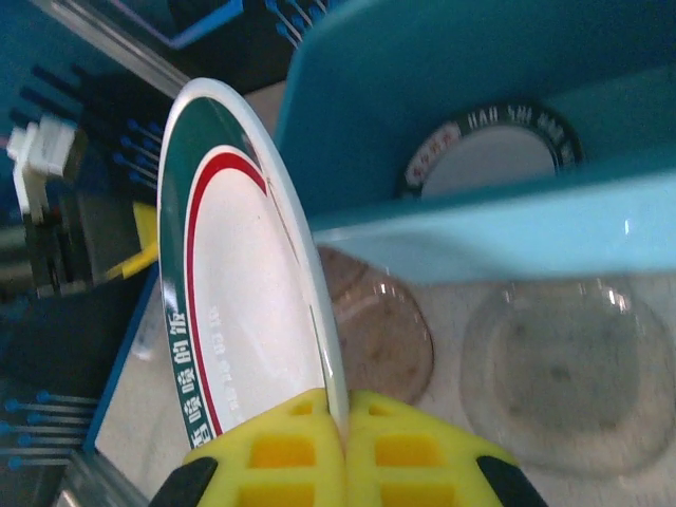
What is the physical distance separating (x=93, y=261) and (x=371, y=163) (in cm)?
26.8

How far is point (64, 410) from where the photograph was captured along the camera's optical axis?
0.747 metres

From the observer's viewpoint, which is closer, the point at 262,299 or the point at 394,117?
the point at 262,299

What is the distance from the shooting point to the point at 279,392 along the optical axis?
0.520 ft

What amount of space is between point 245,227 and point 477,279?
0.277 meters

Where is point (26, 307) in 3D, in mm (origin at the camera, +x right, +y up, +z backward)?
(-531, -85, -694)

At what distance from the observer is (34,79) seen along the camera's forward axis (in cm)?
68.3

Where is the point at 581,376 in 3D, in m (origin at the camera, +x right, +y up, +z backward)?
(0.180, -0.089, -0.306)

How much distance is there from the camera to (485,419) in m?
0.337

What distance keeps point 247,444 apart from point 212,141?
11.3 centimetres

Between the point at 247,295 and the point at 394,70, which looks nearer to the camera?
the point at 247,295

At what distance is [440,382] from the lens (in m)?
0.372

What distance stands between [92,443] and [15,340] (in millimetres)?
231

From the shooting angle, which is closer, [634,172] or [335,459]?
[335,459]

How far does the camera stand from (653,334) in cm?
28.6

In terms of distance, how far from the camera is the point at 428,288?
1.365ft

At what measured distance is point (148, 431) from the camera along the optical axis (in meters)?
0.631

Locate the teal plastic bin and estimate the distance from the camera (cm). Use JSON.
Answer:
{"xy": [496, 239], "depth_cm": 27.1}
